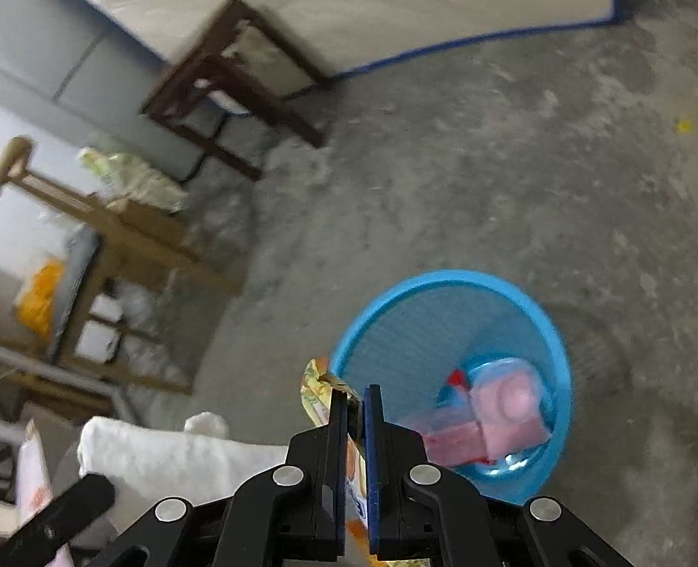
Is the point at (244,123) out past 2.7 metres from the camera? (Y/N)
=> N
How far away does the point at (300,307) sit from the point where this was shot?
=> ~79.4 centimetres
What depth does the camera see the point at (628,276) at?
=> ~40.6 centimetres
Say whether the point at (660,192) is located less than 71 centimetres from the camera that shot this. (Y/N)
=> Y
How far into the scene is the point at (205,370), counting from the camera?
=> ~96.3 centimetres
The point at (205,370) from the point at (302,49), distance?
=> ~98.0 centimetres
